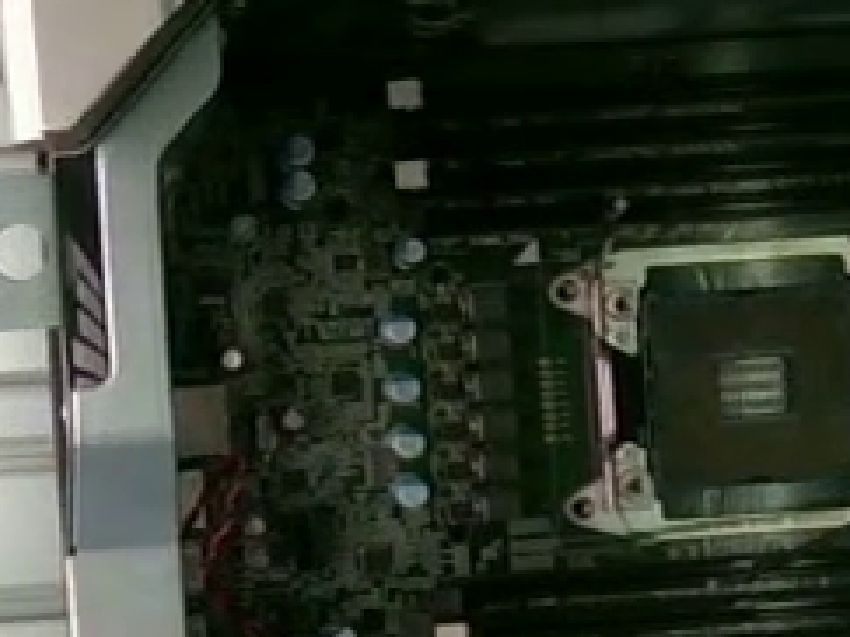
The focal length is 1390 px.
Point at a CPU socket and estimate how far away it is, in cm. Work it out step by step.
Pixel: (760, 407)
Edge pixels: (743, 243), (758, 530)
Span in the image = √((758 − 743)² + (530 − 243)²) = 287 px
Actual span ≈ 7.4 cm
Distance = focal length × actual span ÷ span in the image = 1390 × 7.4 ÷ 287 = 35.8 cm
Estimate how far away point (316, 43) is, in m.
0.34
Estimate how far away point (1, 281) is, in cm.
22.0
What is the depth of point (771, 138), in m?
0.36
